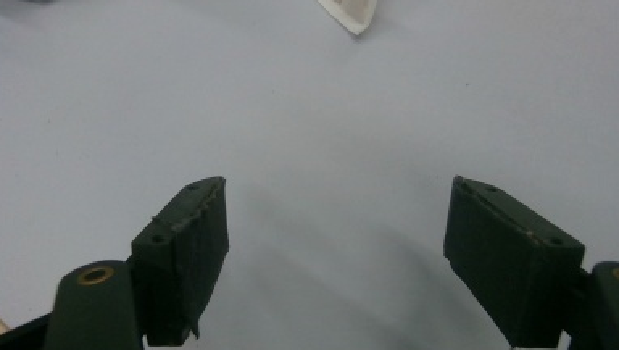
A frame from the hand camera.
Operator: depth of the packet near [340, 0]
[A] 10.1 centimetres [B] 18.6 centimetres
Robot: [B] 18.6 centimetres
Operator: What's the range from the camera to point [49, 123]?
[A] 14.8 centimetres [B] 29.9 centimetres
Robot: [A] 14.8 centimetres
Operator: Looking at this photo, what's the depth of point [299, 165]?
[A] 13.7 centimetres [B] 7.3 centimetres [C] 3.9 centimetres
Robot: [A] 13.7 centimetres
